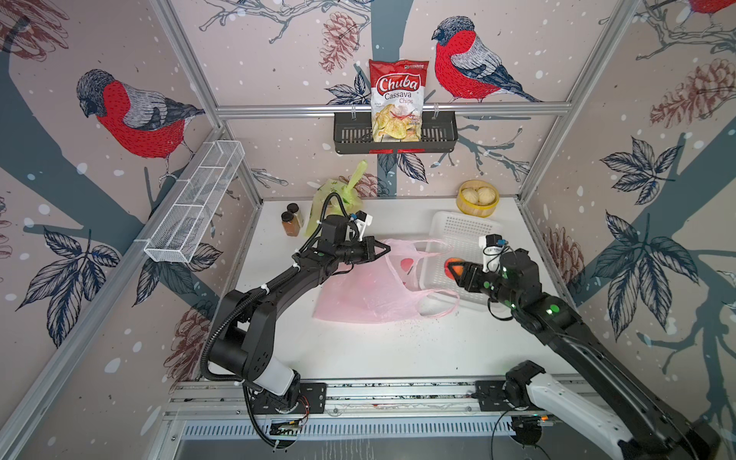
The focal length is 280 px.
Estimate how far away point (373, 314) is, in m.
0.819
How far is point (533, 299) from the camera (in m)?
0.564
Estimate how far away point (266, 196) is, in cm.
126.7
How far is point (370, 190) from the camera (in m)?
1.258
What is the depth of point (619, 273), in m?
0.794
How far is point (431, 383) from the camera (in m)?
0.778
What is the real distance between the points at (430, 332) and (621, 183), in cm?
68.8
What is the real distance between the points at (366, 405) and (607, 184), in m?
0.923
